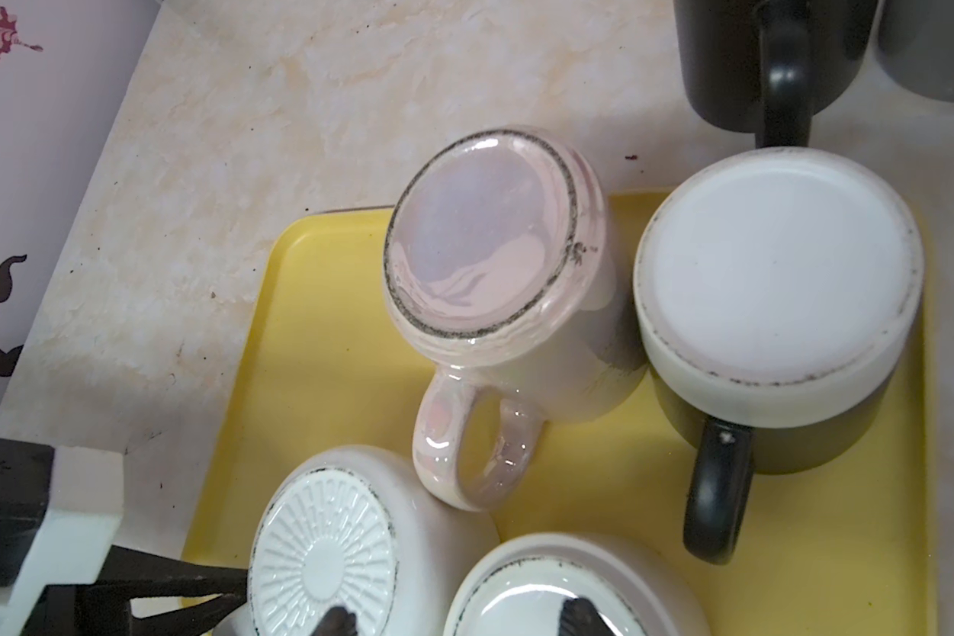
**Is this statement true or false: the white mug at pixel (x=509, y=300) is not to the right of the cream mug at pixel (x=362, y=544)? Format: JSON**
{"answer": "false"}

**After img = np.fliplr(img), which side of the white mug at pixel (x=509, y=300) is the cream mug at pixel (x=362, y=544) on, right or left? Format: JSON**
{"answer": "right"}

**If the image were displayed upside down on a monitor, which of the cream mug at pixel (x=362, y=544) or the white mug at pixel (x=509, y=300) would a viewer see further up the screen? Format: JSON**
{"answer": "the cream mug"}

